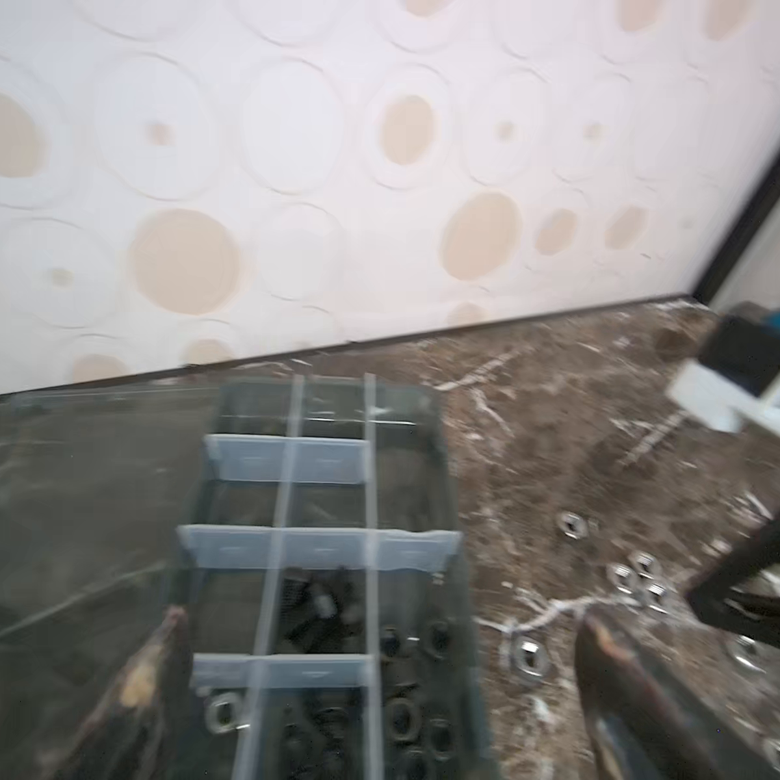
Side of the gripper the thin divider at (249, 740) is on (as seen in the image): left
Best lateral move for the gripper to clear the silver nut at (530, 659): left.
